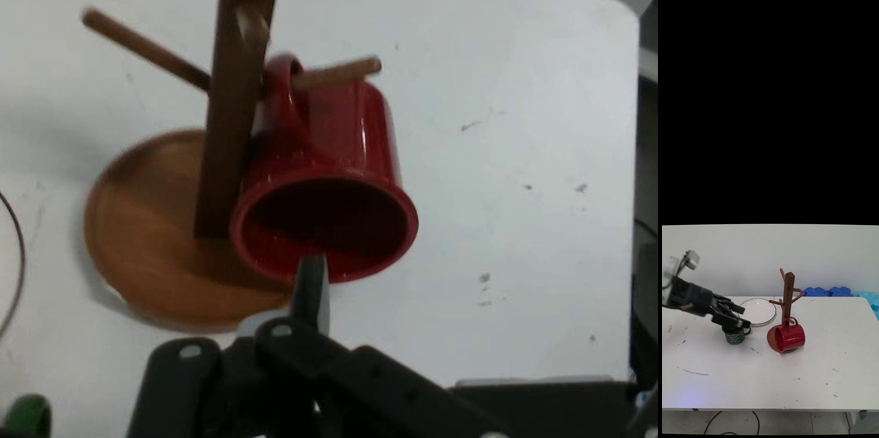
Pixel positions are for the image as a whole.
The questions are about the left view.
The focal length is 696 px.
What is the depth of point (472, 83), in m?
0.604
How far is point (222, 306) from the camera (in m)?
0.403
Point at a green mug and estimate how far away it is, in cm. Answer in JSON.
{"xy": [30, 416], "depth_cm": 30.8}
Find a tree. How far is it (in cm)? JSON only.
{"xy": [242, 72], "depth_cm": 31.8}
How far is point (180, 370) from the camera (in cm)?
12.3
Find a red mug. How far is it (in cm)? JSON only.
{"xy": [338, 189], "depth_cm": 42.9}
